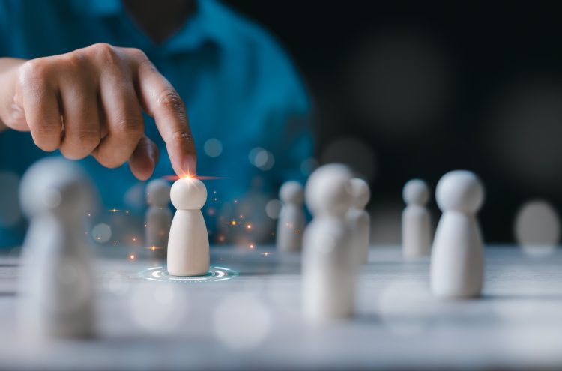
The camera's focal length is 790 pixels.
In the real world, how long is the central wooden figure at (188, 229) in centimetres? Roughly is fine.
5 cm.
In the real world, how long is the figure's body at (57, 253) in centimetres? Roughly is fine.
7 cm.
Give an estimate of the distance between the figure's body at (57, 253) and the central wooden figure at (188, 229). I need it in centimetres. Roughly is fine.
13 cm.
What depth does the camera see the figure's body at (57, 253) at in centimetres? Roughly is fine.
31 cm.
